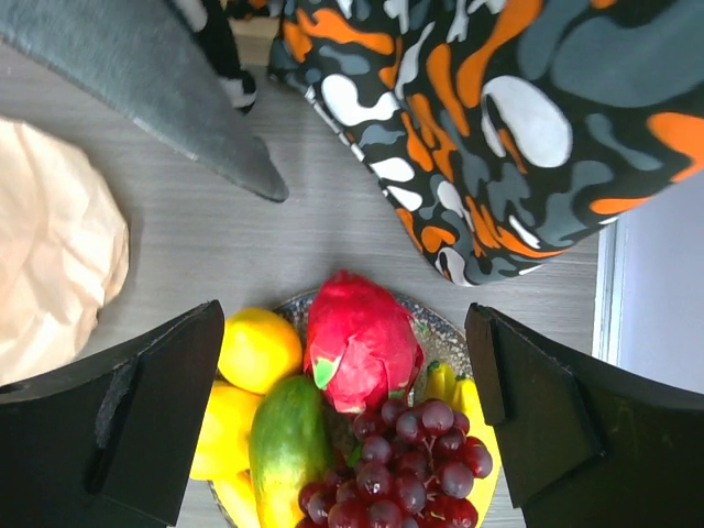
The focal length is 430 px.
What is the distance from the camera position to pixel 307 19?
0.31 metres

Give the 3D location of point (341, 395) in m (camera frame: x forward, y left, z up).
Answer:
(0.318, 0.009, -0.097)

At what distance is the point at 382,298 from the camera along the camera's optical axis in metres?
0.34

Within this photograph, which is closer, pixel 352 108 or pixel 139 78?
pixel 139 78

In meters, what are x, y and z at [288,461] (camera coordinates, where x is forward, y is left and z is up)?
(0.297, 0.045, -0.137)

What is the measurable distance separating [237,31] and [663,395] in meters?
0.43

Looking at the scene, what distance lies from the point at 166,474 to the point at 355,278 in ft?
0.82

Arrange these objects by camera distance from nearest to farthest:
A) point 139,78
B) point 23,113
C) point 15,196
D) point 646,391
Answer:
point 646,391
point 139,78
point 15,196
point 23,113

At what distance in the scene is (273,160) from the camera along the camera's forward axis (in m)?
0.41

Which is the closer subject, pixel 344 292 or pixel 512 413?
pixel 512 413

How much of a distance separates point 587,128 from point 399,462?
0.721ft

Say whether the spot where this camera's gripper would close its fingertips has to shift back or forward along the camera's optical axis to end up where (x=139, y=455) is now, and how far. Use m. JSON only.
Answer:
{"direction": "back", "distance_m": 0.056}

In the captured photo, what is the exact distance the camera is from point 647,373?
0.40 metres

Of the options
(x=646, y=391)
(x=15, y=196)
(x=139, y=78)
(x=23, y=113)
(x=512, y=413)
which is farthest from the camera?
(x=23, y=113)

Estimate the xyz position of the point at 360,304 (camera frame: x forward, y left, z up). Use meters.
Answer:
(0.327, -0.005, -0.031)

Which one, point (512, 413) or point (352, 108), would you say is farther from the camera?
point (352, 108)

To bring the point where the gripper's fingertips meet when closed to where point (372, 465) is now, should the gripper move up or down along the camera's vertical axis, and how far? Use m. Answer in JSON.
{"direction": "down", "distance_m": 0.101}

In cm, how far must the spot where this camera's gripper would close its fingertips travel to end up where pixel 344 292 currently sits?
18.4

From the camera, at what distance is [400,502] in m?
0.24

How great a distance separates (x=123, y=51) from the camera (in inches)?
6.00

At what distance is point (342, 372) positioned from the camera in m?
0.31

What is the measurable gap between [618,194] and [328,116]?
0.864 ft

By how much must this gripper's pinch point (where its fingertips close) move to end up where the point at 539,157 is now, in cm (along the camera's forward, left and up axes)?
(1.7, -7.5, 5.9)

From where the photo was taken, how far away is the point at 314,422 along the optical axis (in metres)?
0.31

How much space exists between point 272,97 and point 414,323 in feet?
0.83

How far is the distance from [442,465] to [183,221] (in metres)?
0.31

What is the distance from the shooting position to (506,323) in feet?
0.40
